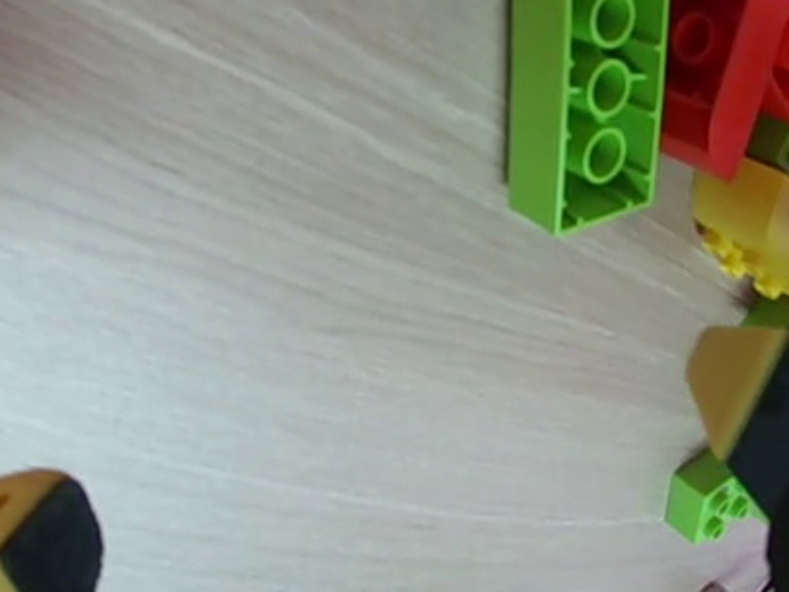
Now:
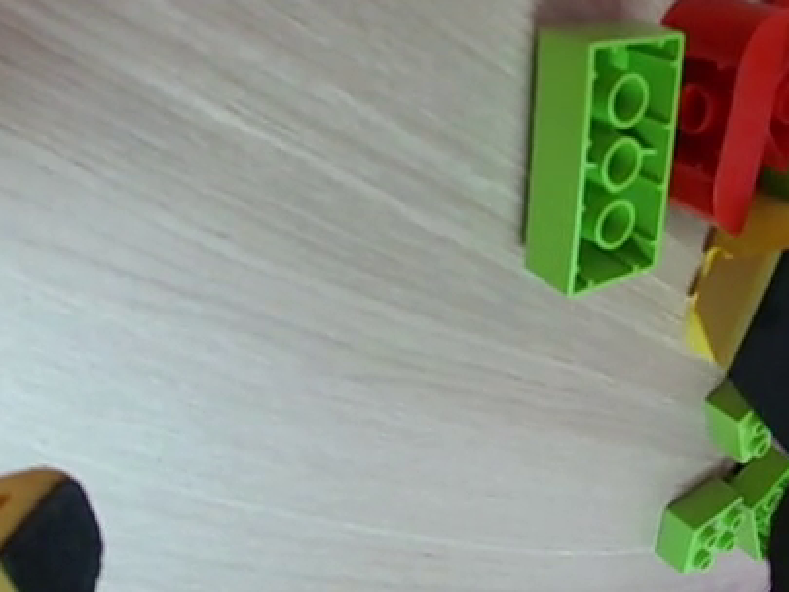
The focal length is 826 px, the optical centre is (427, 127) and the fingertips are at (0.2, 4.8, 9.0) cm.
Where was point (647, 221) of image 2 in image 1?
[639, 153]
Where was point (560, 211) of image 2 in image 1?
[542, 141]
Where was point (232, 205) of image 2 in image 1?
[183, 138]
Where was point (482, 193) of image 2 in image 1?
[458, 125]
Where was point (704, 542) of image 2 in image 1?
[715, 509]
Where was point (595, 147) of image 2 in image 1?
[578, 69]
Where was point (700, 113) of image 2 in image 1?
[699, 43]
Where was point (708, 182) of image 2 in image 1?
[704, 114]
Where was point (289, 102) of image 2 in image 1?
[240, 23]
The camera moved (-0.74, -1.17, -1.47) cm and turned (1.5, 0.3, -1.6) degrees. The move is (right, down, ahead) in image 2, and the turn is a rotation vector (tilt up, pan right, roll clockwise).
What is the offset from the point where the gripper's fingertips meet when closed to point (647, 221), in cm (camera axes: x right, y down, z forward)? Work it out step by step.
In image 1: (639, 153)
Lens distortion: small
Corrected for the turn = (639, 153) rotated by (-1.5, -0.3, 1.6) degrees = (634, 180)
Parallax in y = 180 - 221 = -41 px
Pixels from centre = 180 - 127 = 53 px
Depth = (focal length * move down - pixels from centre * move ahead) / parallax = (826 * (-1.17) - 53 * (-1.47)) / (-41) = (-966.42 - (-77.91)) / (-41) = -888.51 / (-41) = 21.7 cm
Right of the camera: about 6.0 cm
Down from the camera: about 2.5 cm
Offset = (right, down, depth) - fingertips = (6.0, 2.5, 21.7) - (0.2, 4.8, 9.0) = (5.8, -2.3, 12.7) cm
Is that point where the fingertips would close? no
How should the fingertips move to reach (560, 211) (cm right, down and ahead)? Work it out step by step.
In image 1: (542, 141)
Lens distortion: small
Corrected for the turn = (542, 141) rotated by (-1.5, -0.3, 1.6) degrees = (537, 166)
Parallax in y = 166 - 211 = -45 px
Pixels from centre = 166 - 127 = 39 px
Depth = (focal length * move down - pixels from centre * move ahead) / parallax = (826 * (-1.17) - 39 * (-1.47)) / (-45) = (-966.42 - (-57.33)) / (-45) = -909.09 / (-45) = 20.2 cm
Right of the camera = (x - centre x) * depth / focal length = (560 - 427) * 20.2 / 826 = 3.3 cm
Down from the camera = (y - centre y) * depth / focal length = (211 - 127) * 20.2 / 826 = 2.1 cm
Offset = (right, down, depth) - fingertips = (3.3, 2.1, 20.2) - (0.2, 4.8, 9.0) = (3.1, -2.7, 11.2) cm
Is that point where the fingertips would close? no
